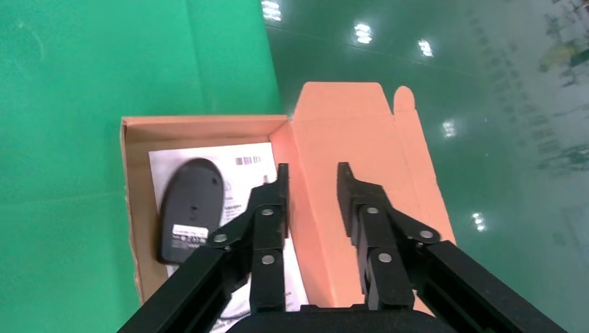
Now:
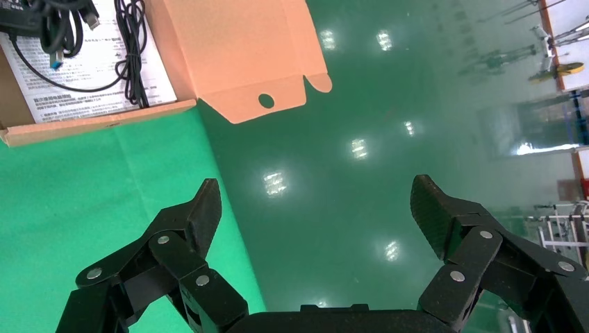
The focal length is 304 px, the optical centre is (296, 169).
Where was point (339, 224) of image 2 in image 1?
out of view
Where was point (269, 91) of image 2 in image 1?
hidden
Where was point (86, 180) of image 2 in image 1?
out of view
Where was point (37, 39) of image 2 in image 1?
hidden
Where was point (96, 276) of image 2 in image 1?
on the gripper
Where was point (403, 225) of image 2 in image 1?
out of view
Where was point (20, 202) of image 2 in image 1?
out of view
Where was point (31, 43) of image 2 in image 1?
hidden
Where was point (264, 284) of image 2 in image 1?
out of view
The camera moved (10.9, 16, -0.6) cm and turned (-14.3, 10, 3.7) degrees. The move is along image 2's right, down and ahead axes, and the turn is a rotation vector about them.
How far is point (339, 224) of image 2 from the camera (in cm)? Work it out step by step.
Same point in image 1: out of view, so can't triangulate
Depth ≈ 59.0 cm
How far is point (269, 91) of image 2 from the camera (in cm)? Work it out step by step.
Same point in image 1: hidden, so can't triangulate
Depth ≈ 46.0 cm
